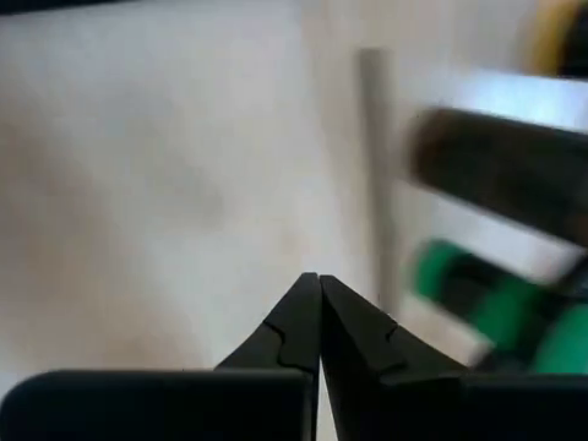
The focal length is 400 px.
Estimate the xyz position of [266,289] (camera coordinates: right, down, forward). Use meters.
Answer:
(-0.010, 0.025, 0.141)

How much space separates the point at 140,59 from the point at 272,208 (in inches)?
2.30

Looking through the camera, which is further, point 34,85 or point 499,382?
point 34,85

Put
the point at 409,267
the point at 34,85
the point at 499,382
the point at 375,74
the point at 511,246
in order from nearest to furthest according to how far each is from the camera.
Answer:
the point at 499,382 → the point at 34,85 → the point at 375,74 → the point at 409,267 → the point at 511,246

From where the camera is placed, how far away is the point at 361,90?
0.432 ft

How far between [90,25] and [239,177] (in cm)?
5.2

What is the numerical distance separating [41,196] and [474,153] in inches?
5.37

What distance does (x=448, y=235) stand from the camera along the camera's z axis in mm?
201

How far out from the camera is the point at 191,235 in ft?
0.377

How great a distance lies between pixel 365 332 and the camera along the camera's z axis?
0.235 feet

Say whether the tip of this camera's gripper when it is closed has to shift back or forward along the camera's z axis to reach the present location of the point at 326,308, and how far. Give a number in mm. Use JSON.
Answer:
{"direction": "back", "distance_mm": 22}

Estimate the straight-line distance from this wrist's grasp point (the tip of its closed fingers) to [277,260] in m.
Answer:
0.033

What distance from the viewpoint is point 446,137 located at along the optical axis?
15.5 centimetres

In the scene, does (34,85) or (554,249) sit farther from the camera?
(554,249)

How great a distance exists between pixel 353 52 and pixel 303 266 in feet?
0.245

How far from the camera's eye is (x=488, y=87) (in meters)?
0.172

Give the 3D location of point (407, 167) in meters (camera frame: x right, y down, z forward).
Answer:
(0.045, -0.021, 0.161)

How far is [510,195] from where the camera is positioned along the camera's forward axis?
0.138 meters

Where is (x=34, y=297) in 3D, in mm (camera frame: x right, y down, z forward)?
(-64, 19, 96)

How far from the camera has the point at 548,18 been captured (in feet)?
0.584

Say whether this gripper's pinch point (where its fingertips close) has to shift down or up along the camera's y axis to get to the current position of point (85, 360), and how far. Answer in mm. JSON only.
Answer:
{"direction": "down", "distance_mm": 21}

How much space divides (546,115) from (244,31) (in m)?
0.184

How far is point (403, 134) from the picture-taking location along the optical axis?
15.2cm

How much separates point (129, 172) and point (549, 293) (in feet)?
0.544

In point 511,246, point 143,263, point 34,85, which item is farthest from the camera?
point 511,246

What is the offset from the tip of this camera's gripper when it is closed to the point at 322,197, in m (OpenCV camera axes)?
(0.003, -0.027, 0.031)

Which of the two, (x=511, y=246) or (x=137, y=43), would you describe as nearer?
(x=137, y=43)
